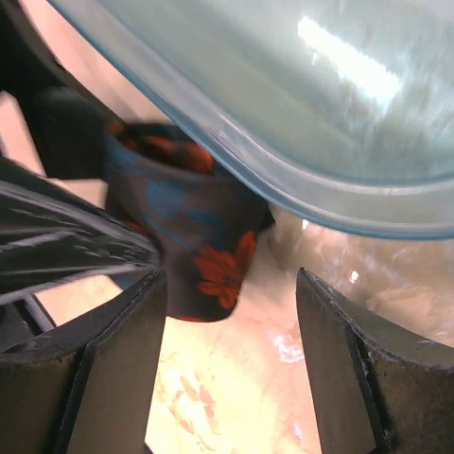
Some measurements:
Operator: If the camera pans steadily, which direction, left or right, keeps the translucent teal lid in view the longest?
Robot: Right
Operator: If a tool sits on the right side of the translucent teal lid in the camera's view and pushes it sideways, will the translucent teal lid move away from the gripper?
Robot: No
